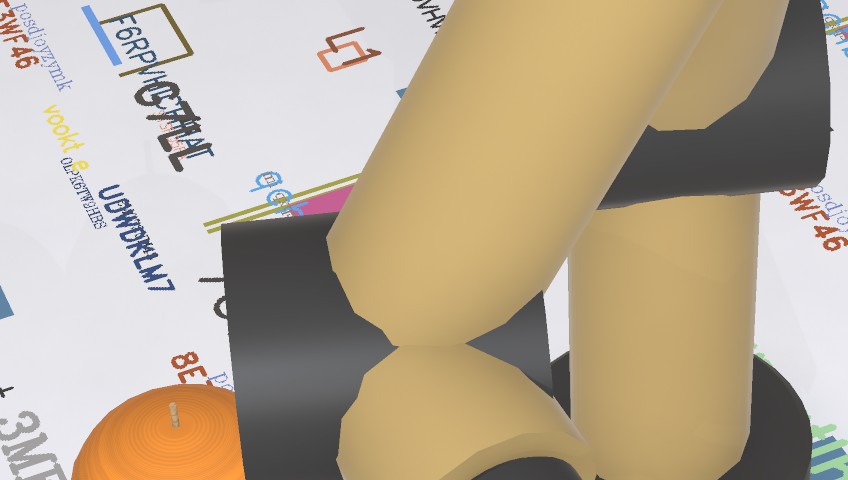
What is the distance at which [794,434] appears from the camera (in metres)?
1.004

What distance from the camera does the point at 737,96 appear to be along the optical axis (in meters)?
0.852

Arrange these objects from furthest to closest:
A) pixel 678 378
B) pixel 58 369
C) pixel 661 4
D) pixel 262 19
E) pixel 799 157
pixel 262 19
pixel 58 369
pixel 678 378
pixel 799 157
pixel 661 4

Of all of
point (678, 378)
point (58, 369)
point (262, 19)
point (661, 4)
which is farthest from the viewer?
point (262, 19)

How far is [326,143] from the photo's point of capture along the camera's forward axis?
118.6cm

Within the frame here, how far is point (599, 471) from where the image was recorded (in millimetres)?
992

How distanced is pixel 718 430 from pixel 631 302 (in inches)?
2.87

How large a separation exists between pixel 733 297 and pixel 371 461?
0.193 meters

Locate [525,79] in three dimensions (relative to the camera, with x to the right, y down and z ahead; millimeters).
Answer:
(27, -42, 742)

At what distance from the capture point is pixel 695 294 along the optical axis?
923mm

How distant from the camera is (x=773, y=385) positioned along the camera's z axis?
1022 mm

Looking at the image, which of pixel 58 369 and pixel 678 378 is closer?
pixel 678 378

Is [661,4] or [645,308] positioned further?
[645,308]

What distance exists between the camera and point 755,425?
3.307 ft

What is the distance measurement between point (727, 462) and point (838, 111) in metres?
0.246

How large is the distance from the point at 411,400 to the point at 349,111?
0.428 metres

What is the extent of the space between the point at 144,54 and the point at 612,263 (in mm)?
377

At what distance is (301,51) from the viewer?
1232 mm

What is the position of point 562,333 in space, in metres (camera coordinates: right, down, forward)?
(0.054, 0.036, 1.096)

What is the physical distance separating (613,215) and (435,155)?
151 mm

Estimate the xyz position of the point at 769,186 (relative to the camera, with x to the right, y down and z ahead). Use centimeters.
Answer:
(10.9, -1.7, 89.0)

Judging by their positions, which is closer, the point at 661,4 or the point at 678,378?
the point at 661,4

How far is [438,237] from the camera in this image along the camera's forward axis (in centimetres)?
77.4
